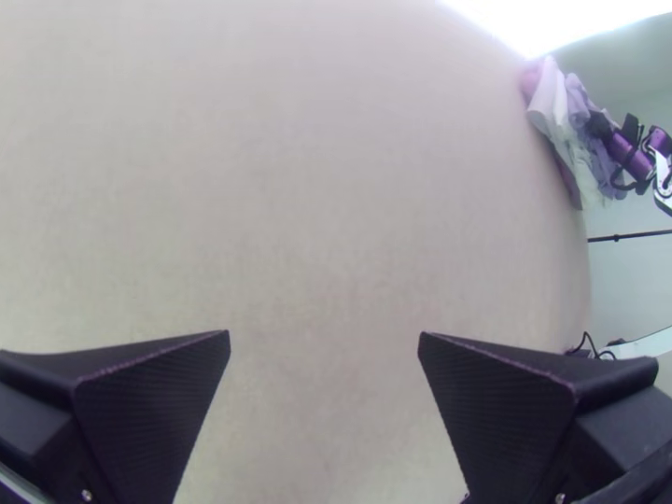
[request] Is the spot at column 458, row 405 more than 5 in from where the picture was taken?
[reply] nope
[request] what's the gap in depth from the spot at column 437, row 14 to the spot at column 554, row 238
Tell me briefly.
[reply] Close to 4.3 in.
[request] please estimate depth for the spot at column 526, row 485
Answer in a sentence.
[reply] It's about 1.9 in away.
